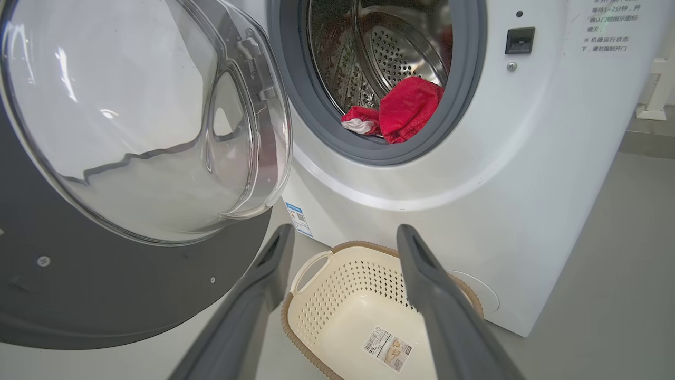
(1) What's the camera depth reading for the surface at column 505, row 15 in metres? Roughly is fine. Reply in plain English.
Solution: 0.23 meters from the camera.
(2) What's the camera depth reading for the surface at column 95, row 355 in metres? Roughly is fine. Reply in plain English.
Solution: 0.64 meters from the camera.
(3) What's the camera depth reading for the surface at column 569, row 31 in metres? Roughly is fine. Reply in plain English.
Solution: 0.20 meters from the camera.
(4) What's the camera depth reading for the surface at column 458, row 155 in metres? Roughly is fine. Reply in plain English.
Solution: 0.34 meters from the camera.
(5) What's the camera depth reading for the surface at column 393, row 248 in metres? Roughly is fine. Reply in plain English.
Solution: 0.53 meters from the camera.
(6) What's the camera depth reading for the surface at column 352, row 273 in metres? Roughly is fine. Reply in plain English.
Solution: 0.58 meters from the camera.
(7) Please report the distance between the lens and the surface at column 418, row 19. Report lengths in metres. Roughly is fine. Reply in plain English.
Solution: Its depth is about 0.60 meters.
